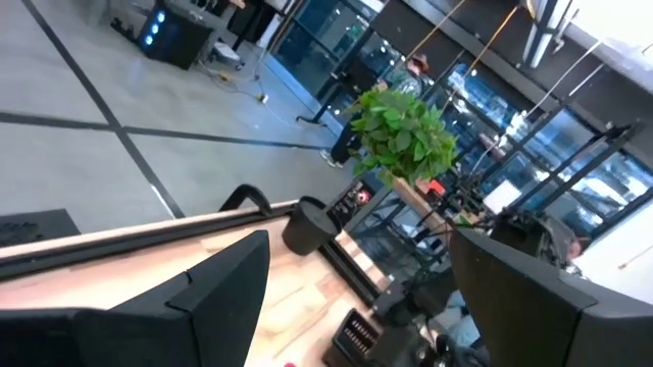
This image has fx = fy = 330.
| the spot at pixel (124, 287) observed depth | 1.4 feet. |
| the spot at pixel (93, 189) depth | 5.3 feet. |
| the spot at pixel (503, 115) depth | 13.7 feet. |
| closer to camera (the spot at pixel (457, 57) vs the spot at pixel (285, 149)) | The spot at pixel (285, 149). |
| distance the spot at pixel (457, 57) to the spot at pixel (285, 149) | 8.5 feet. |
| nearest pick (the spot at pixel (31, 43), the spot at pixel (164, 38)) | The spot at pixel (31, 43). |
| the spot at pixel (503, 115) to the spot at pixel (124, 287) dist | 15.1 feet. |
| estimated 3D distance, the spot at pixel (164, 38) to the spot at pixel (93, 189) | 6.5 feet. |
